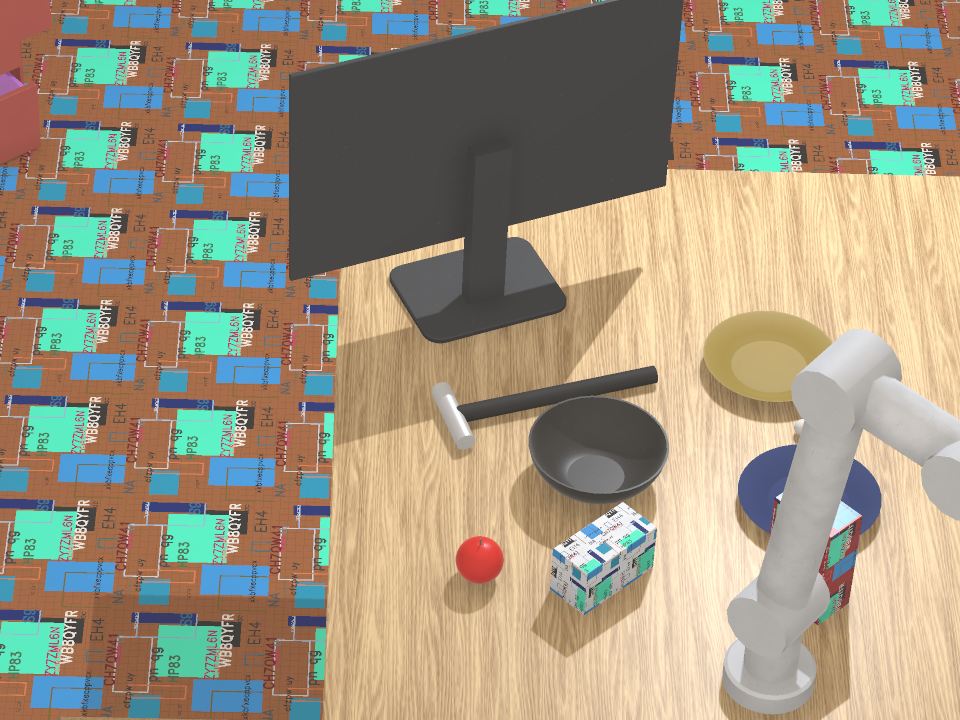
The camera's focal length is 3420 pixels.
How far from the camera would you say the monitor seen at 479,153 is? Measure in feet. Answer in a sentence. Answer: It's about 15.4 ft away.
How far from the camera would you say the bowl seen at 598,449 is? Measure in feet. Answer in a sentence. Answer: It's about 15.3 ft away.
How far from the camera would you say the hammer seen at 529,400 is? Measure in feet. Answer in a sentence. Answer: It's about 15.4 ft away.
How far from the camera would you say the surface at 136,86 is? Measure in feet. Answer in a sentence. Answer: It's about 20.9 ft away.
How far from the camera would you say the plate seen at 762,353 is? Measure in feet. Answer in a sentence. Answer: It's about 15.8 ft away.
